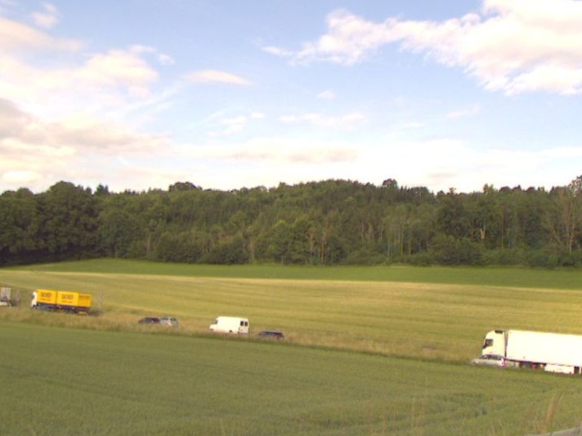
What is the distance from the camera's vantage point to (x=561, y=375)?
69.4m

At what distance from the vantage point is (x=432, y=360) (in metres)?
77.6

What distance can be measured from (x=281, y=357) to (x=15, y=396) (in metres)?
35.1

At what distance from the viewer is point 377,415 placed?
4164cm

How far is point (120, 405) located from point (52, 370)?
16.1m

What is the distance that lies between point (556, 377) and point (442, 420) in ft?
85.7

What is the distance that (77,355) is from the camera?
2602 inches

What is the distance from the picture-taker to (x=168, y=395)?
46199 millimetres

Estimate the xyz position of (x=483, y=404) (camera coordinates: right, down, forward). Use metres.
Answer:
(11.51, 10.80, 48.32)

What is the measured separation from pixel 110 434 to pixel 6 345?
4532 cm

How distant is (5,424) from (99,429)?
152 inches

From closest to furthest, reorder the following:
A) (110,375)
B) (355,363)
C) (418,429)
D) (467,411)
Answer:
(418,429) < (467,411) < (110,375) < (355,363)

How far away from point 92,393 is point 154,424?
11333 mm

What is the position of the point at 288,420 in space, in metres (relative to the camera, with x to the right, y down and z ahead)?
(-0.09, 9.57, 39.14)

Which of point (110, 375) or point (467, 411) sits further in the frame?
point (110, 375)

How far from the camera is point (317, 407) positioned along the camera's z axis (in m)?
44.4

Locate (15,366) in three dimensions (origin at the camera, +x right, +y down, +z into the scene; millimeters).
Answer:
(-19499, 10044, 55973)

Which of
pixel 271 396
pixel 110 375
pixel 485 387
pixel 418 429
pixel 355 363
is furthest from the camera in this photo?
pixel 355 363

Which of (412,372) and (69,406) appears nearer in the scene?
(69,406)

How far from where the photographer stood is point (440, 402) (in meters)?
48.8

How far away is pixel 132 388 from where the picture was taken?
159 feet

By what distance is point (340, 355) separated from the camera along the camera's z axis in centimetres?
7684

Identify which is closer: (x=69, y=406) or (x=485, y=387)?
(x=69, y=406)
